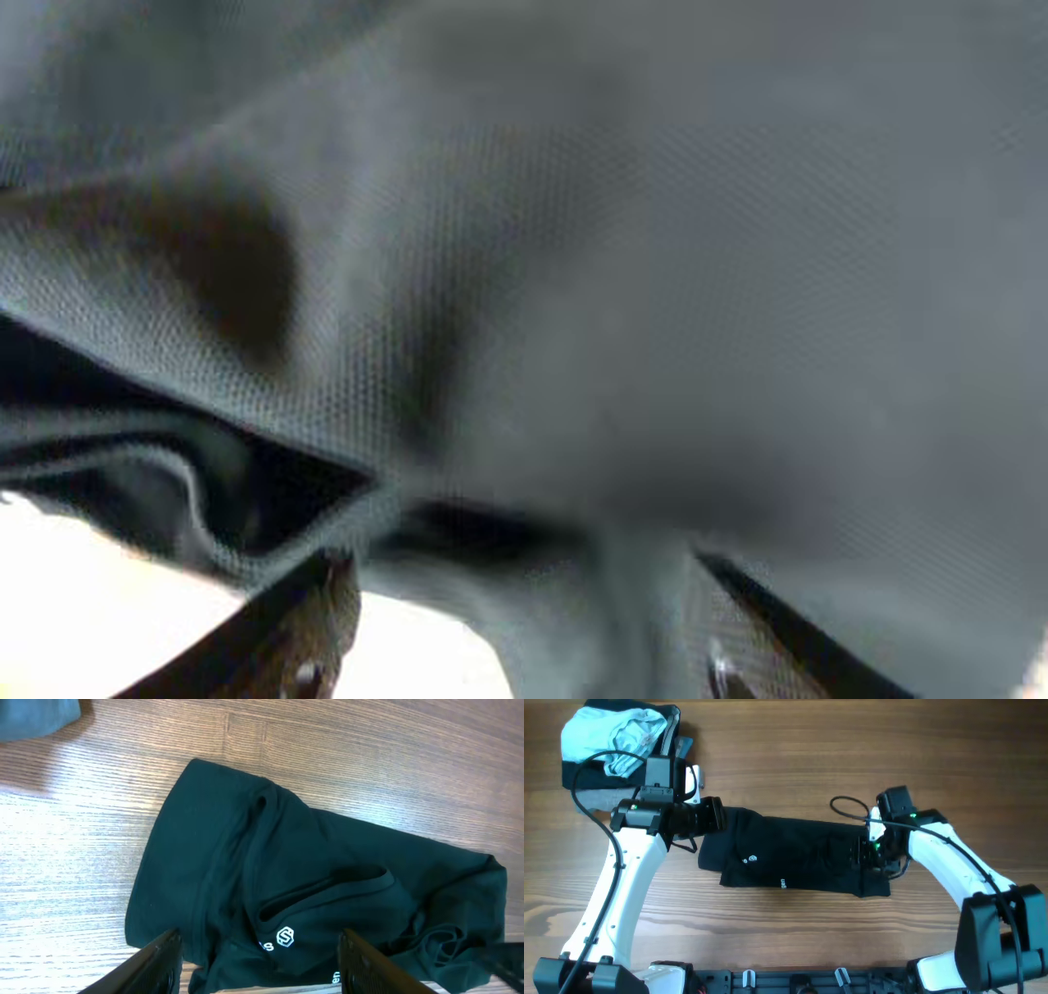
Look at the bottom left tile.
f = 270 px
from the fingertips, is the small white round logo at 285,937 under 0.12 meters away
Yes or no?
no
